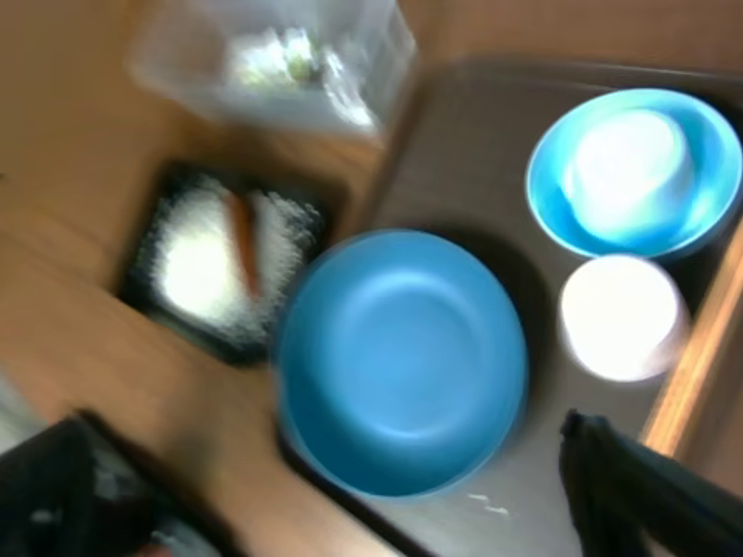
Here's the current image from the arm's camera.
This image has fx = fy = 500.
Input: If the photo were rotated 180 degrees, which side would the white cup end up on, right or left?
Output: left
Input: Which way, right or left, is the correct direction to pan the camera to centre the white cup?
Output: right
